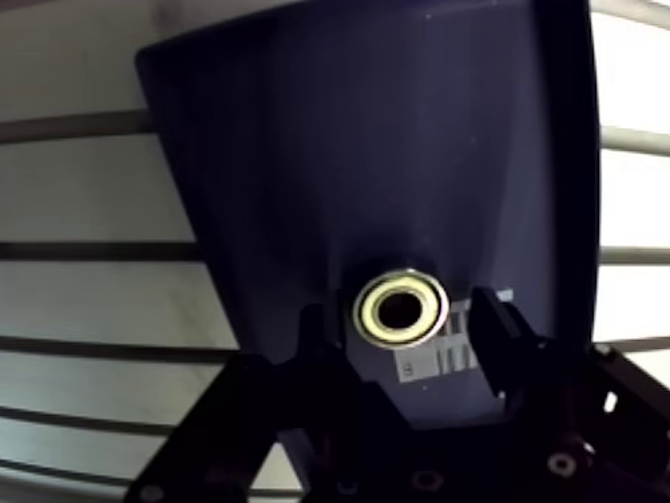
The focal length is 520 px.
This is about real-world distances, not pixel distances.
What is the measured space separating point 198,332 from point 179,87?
0.331 ft

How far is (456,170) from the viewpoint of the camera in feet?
0.55

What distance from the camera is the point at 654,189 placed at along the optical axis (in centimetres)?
17.9

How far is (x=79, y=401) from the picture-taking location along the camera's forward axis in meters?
0.22

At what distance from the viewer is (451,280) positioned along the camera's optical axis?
0.615ft

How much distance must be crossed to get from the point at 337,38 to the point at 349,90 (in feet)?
0.06

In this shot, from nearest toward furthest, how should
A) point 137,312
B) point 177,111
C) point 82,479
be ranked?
point 177,111, point 137,312, point 82,479

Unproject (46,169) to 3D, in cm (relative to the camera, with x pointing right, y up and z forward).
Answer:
(-10.6, 3.1, 16.6)

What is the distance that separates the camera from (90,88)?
15.3 cm

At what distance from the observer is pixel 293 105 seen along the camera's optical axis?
0.505ft

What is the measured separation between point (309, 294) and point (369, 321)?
2.4 cm

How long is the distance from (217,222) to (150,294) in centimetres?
5.0

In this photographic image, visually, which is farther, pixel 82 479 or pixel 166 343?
pixel 82 479

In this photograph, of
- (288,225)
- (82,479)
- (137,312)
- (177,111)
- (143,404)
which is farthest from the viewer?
(82,479)

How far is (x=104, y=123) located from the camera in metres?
0.17

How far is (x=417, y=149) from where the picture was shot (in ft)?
0.54

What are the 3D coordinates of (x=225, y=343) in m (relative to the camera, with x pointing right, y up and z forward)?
(-0.045, -0.037, 0.205)

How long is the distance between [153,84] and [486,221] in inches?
4.68

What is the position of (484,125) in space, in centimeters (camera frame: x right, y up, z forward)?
(4.9, 4.1, 16.0)

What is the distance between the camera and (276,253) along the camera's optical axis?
0.18m

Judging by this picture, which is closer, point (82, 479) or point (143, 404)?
point (143, 404)

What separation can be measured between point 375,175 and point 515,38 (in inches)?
2.57

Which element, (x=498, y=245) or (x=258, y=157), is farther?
(x=498, y=245)
